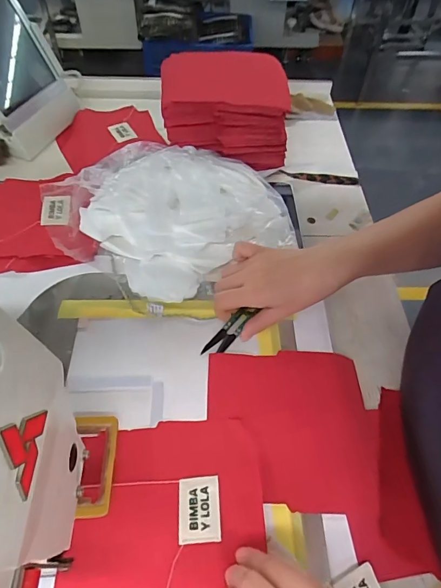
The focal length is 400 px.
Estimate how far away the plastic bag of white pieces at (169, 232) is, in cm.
48.5
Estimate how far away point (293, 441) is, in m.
0.38
